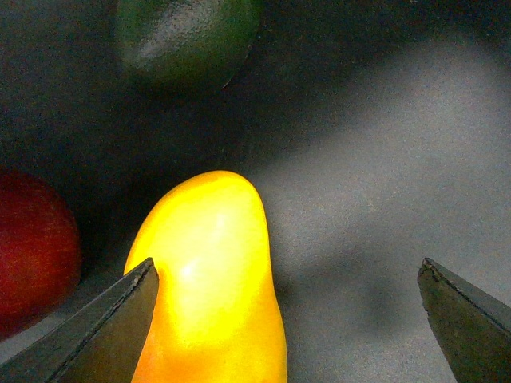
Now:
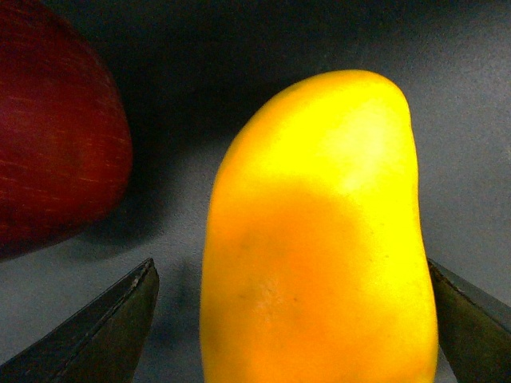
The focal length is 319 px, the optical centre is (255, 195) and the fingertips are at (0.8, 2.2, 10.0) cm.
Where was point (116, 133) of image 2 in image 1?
[60, 246]
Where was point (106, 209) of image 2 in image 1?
[63, 296]
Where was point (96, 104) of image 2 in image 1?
[41, 233]
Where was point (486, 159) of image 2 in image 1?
[354, 214]
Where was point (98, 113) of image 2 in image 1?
[43, 238]
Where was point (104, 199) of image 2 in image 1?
[56, 293]
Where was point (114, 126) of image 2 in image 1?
[58, 241]
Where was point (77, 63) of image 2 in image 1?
[26, 207]
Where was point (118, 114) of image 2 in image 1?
[61, 231]
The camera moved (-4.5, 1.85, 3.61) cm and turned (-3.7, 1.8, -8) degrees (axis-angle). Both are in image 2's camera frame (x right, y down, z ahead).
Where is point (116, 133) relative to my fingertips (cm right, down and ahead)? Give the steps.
In image 1: (60, 246)
Lens distortion: small
Corrected for the turn = (60, 246) rotated by (3.7, -1.8, 8) degrees = (43, 197)
Disparity in x = 43 - 116 = -73 px
Pixels from centre = 43 - 255 = -212 px
Depth = (focal length · move right - pixels from centre · move ahead) / disparity = (319 · (-4.5) - (-212) · 3.61) / (-73) = (-1435.5 - (-765.32)) / (-73) = -670.18 / (-73) = 9.2 cm
Right of the camera = (x - centre x) · depth / focal length = (116 - 255) · 9.2 / 319 = -4.0 cm
Down from the camera = (y - centre y) · depth / focal length = (133 - 195) · 9.2 / 319 = -1.8 cm
Offset = (right, down, depth) - fingertips = (-4.0, -1.8, 9.2) - (0.8, 2.2, 10.0) = (-4.8, -4.0, -0.8) cm
Would closing now pinch that exact spot? no
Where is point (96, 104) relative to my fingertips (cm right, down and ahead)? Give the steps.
In image 1: (41, 233)
Lens distortion: small
Corrected for the turn = (41, 233) rotated by (3.7, -1.8, 8) degrees = (25, 182)
Disparity in y = 182 - 104 = 78 px
Pixels from centre = 182 - 195 = -13 px
Depth = (focal length · move down - pixels from centre · move ahead) / disparity = (319 · 1.85 - (-13) · 3.61) / 78 = (590.15 - (-46.93)) / 78 = 637.08 / 78 = 8.2 cm
Right of the camera = (x - centre x) · depth / focal length = (96 - 255) · 8.2 / 319 = -4.1 cm
Down from the camera = (y - centre y) · depth / focal length = (104 - 195) · 8.2 / 319 = -2.3 cm
Offset = (right, down, depth) - fingertips = (-4.1, -2.3, 8.2) - (0.8, 2.2, 10.0) = (-4.9, -4.5, -1.8) cm
Would closing now pinch that exact spot? no
